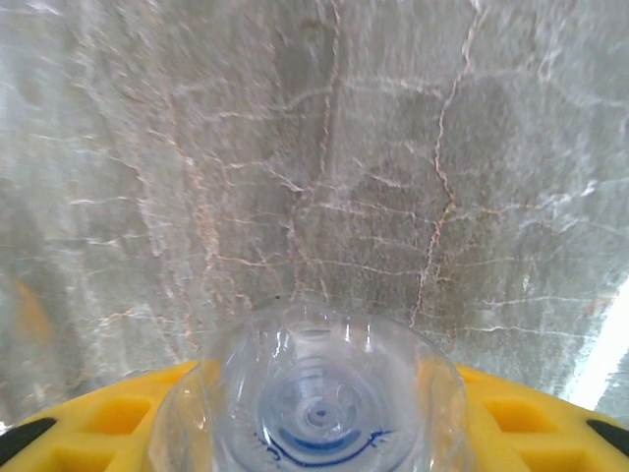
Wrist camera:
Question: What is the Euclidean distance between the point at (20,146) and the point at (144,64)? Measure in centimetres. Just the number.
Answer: 6.5

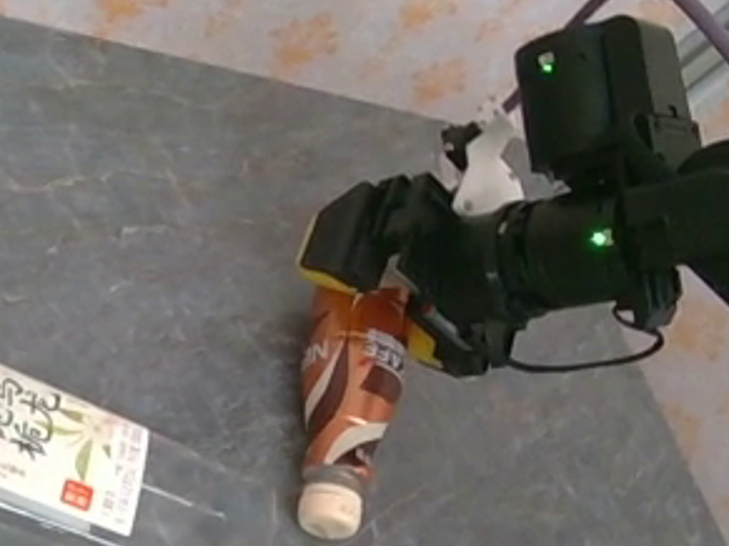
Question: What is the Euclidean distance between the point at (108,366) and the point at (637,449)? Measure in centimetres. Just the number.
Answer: 44.7

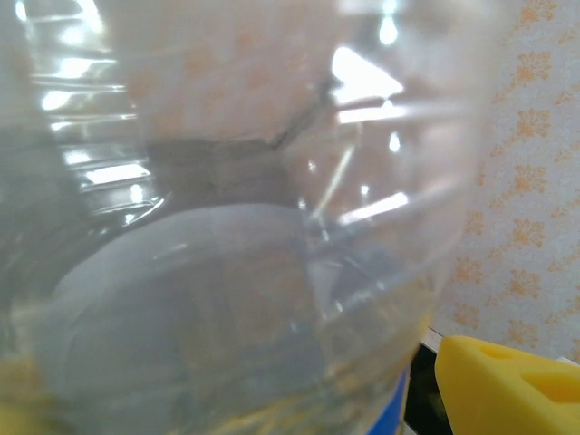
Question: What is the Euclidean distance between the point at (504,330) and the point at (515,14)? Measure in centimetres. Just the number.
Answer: 54.5

